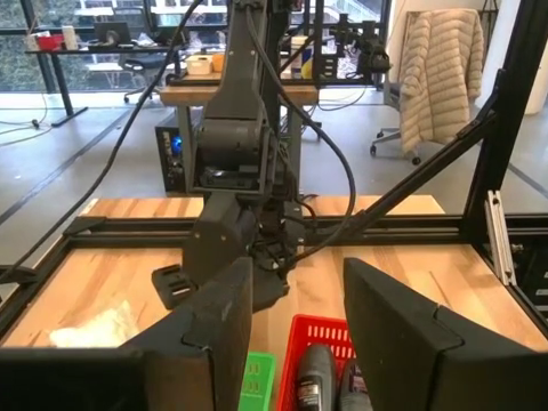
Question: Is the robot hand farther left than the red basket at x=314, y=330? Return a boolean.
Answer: true

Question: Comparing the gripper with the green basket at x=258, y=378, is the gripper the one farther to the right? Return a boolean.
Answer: true

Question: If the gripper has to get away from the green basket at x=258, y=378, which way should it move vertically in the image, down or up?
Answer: up

